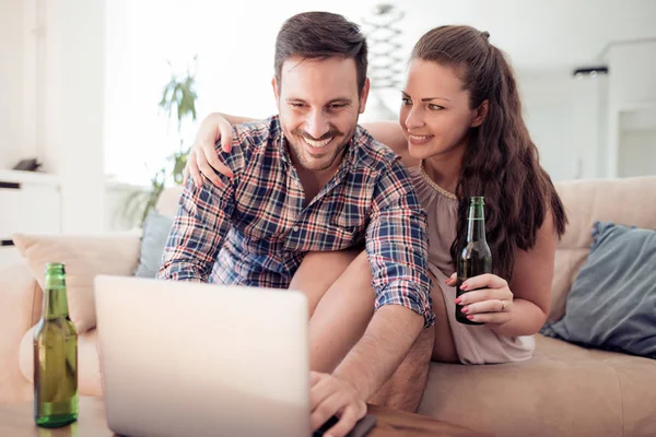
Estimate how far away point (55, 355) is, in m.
0.886
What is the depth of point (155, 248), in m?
2.186
